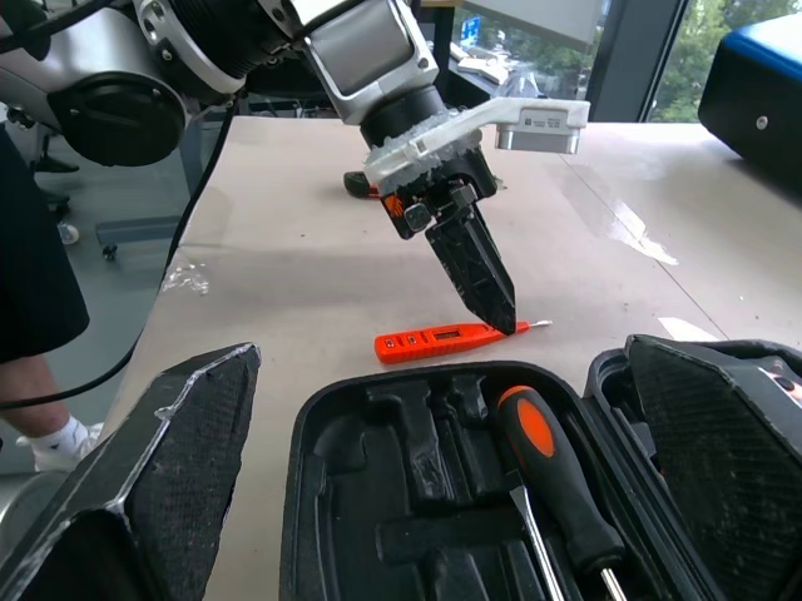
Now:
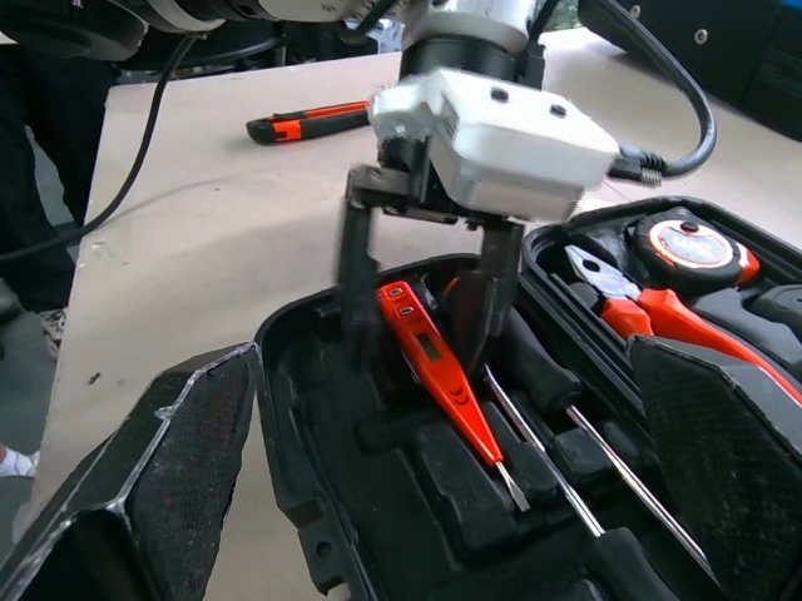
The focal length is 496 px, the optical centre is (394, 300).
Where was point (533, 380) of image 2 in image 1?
[571, 527]
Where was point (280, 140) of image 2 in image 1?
[372, 196]
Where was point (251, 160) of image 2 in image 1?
[340, 212]
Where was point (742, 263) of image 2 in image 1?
out of view
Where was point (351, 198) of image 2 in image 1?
moved
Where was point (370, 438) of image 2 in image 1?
[389, 547]
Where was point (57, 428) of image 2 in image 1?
hidden
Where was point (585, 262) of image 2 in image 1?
hidden
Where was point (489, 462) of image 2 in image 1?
out of view
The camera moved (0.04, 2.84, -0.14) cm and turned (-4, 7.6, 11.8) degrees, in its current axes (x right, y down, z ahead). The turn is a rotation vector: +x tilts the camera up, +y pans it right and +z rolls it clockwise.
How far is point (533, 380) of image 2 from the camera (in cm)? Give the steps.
In image 1: (571, 527)
Lens distortion: small
Without the rotation = (571, 527) rotated by (4, -7.6, -11.8) degrees = (532, 447)
Shift in y = 447 - 380 = 67 px
Pixels from centre = 447 - 300 = 147 px
Depth = (focal length * move down - pixels from centre * move ahead) / shift = (496 * 2.84 - 147 * (-0.14)) / 67 = (1408.64 - (-20.58)) / 67 = 1429.22 / 67 = 21.3 cm
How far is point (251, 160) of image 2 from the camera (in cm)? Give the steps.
In image 1: (340, 212)
Lens distortion: small
Without the rotation = (340, 212) rotated by (4, -7.6, -11.8) degrees = (250, 194)
Shift in y = 194 - 160 = 34 px
Pixels from centre = 194 - 300 = -106 px
Depth = (focal length * move down - pixels from centre * move ahead) / shift = (496 * 2.84 - (-106) * (-0.14)) / 34 = (1408.64 - 14.84) / 34 = 1393.8 / 34 = 41.0 cm
